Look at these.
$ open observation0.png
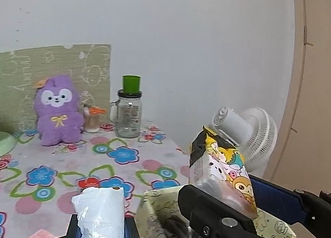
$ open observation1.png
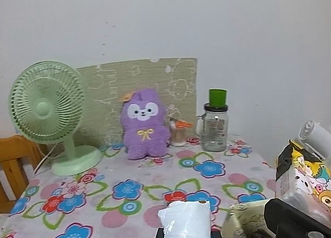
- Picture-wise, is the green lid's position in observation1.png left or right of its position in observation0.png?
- right
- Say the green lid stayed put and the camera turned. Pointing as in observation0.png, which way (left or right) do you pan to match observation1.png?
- left
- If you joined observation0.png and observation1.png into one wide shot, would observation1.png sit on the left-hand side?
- yes
